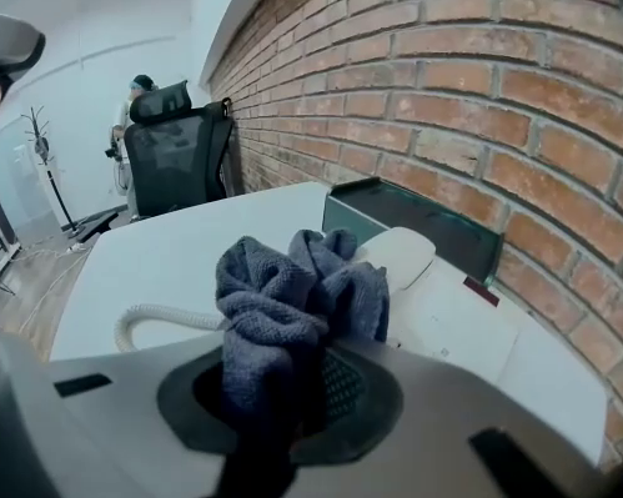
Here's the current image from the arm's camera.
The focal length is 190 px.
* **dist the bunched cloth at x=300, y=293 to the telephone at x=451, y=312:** 0.14 metres.
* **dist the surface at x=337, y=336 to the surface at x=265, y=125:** 0.92 metres.
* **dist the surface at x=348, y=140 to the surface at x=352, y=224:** 0.26 metres.
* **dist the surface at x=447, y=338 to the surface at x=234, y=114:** 1.56 metres.
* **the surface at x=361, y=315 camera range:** 0.10 metres.
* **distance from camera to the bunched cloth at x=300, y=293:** 0.09 metres.
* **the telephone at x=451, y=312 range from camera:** 0.14 metres.
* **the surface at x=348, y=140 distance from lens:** 0.40 metres.
